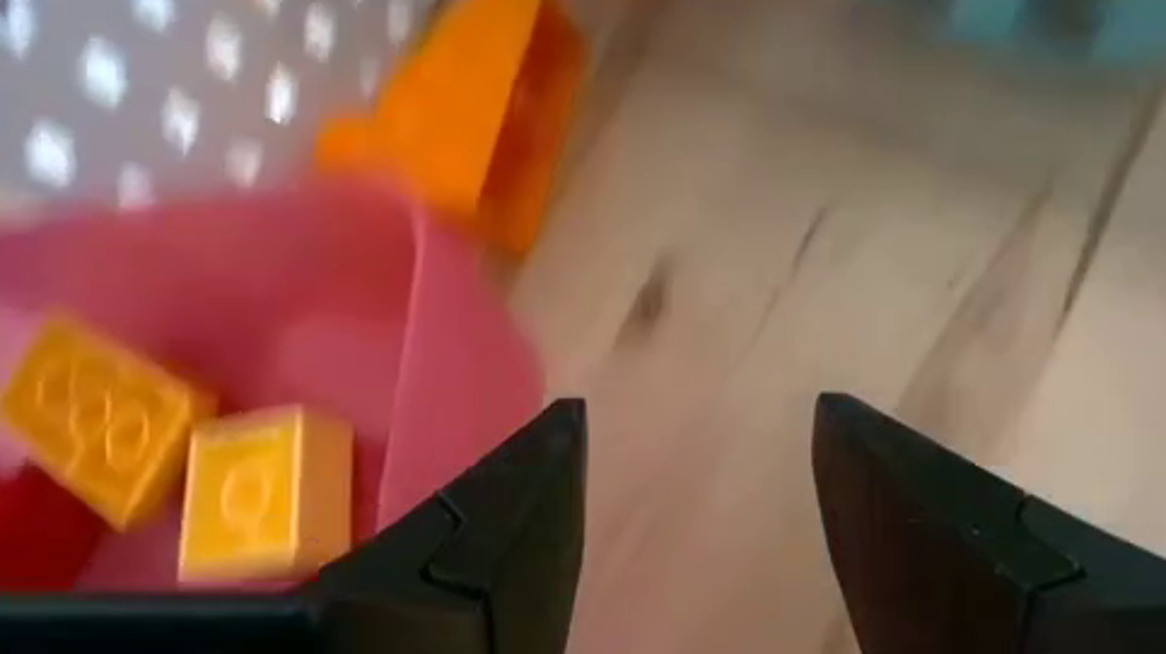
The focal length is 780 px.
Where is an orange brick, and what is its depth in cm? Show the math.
Position in the image: (271, 459)
Edge pixels: (187, 494), (348, 494)
Apparent span = 348 - 187 = 161 px
Real span ≈ 3.7 cm
Depth = focal length · real span / apparent span = 780 · 3.7 / 161 = 17.9 cm
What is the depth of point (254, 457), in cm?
17.7
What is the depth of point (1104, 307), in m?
0.159
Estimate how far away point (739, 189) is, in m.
0.193
